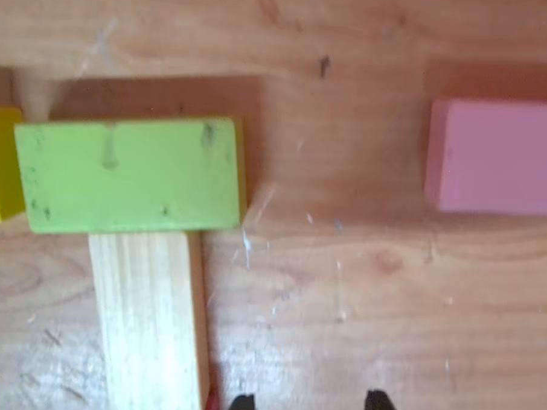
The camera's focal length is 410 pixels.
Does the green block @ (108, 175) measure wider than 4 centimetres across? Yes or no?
No.
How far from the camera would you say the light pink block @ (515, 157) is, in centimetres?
11.5 centimetres from the camera.
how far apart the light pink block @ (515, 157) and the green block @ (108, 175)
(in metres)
0.116 metres or so.
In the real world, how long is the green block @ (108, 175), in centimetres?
6.3 centimetres or so.
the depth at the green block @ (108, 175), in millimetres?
Roughly 116 millimetres.
